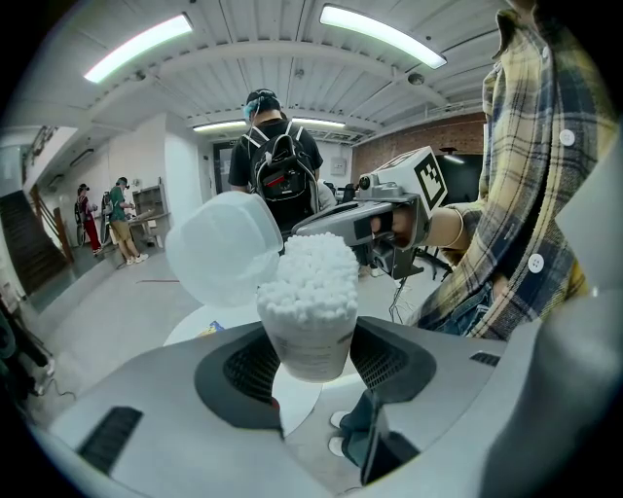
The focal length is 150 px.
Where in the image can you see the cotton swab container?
(306, 326)

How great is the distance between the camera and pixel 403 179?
0.14m

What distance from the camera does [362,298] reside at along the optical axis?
1.50 meters

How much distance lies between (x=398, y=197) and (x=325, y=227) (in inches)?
3.29

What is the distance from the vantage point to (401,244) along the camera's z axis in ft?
0.53

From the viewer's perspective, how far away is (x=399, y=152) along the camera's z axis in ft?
8.81

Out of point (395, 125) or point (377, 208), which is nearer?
point (377, 208)

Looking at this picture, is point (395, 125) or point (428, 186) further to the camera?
point (395, 125)

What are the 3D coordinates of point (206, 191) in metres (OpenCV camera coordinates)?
(-3.016, -1.639, 3.525)

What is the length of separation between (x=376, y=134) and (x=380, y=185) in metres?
4.68

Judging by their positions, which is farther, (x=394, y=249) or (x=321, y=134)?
(x=321, y=134)

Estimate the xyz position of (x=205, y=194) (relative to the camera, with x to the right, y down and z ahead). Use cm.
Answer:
(-299.2, -153.0, 347.2)

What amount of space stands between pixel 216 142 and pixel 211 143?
0.16 m

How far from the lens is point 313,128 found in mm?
3451

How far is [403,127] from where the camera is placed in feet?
7.77

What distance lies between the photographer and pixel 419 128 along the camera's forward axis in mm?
2057

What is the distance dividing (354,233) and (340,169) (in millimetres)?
5342

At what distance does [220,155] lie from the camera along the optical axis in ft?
12.03
